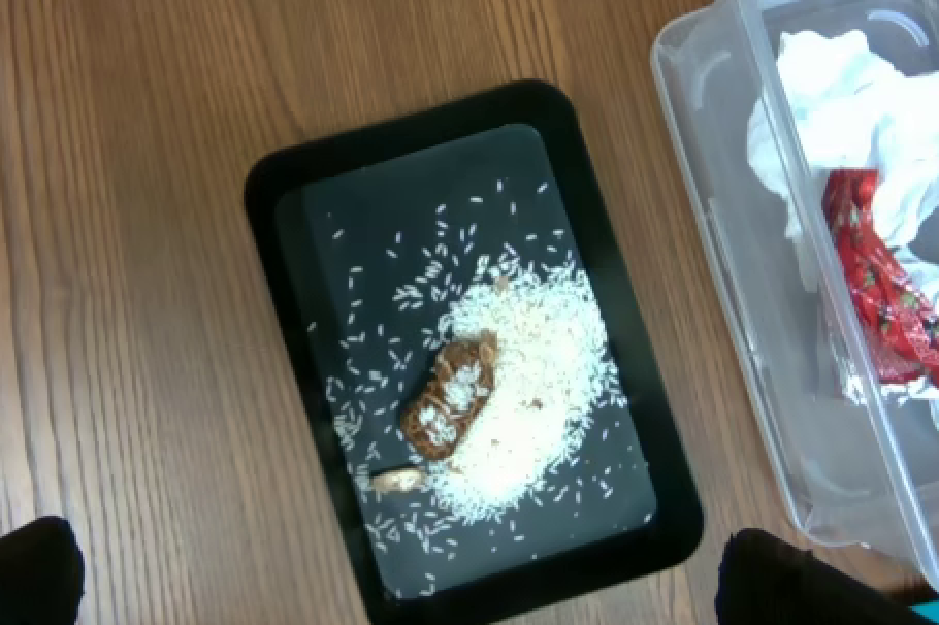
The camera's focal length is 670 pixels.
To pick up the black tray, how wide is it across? Something like 19.7 cm.
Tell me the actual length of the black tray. About 28.7 cm, I think.
